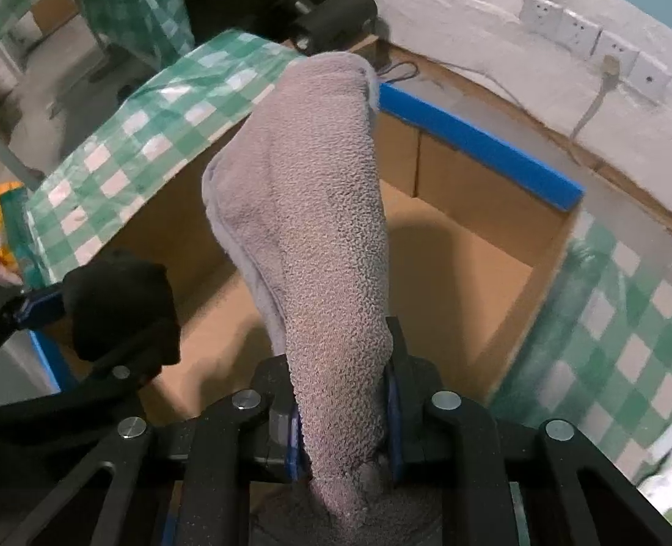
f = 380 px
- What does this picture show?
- A black gripper holds up a grey fleecy towel over an open cardboard box, with green and white checked coverings around it and power sockets on the wall behind.
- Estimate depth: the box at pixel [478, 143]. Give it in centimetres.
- 22.4cm
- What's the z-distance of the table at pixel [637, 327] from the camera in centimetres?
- 24.2cm
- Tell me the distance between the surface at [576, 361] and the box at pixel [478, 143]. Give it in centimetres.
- 17.7cm
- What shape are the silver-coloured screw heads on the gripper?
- They are round.
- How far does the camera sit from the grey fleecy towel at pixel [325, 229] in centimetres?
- 10.6cm
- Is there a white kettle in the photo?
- No, there is no white kettle in view.
